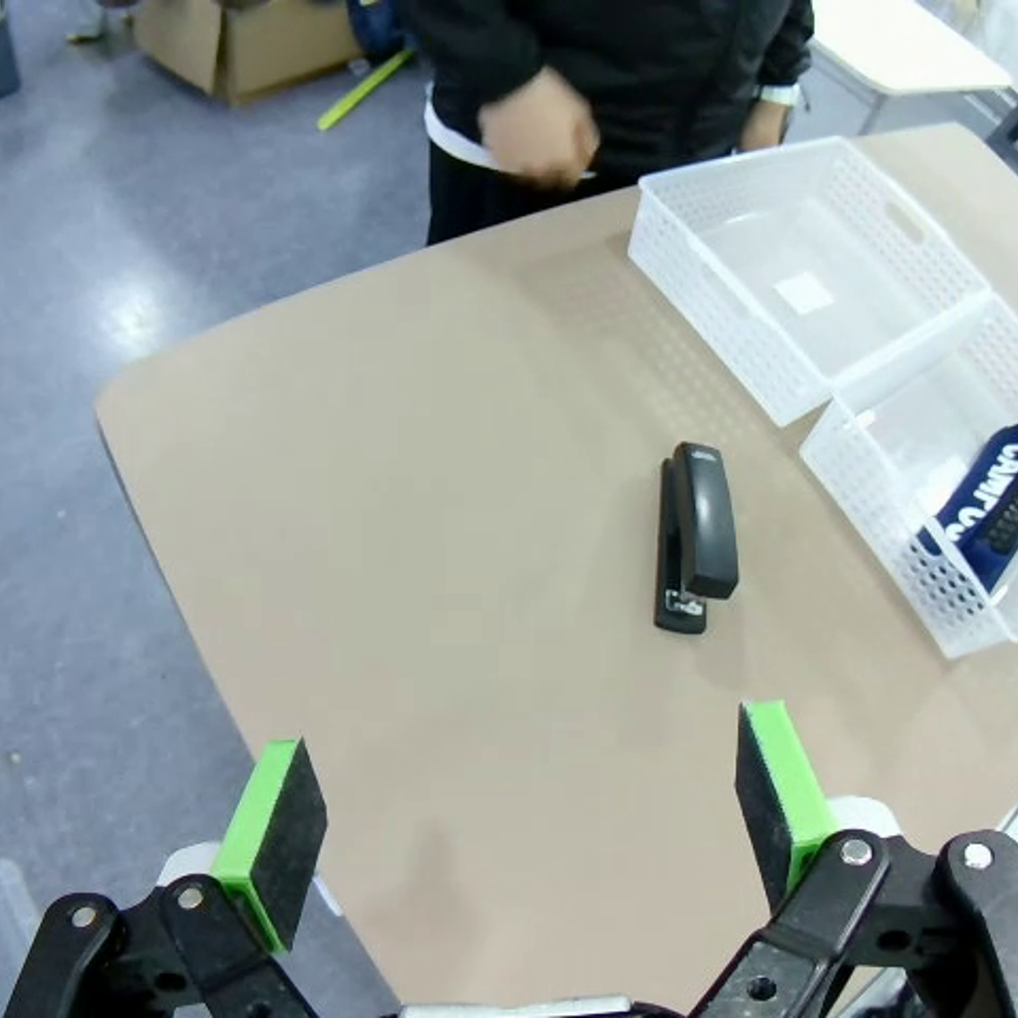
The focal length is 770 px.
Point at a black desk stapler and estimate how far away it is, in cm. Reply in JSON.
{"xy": [698, 539], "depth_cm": 42.4}
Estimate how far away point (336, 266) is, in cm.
174.8
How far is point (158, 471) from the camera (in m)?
0.459
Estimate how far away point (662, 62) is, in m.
0.612
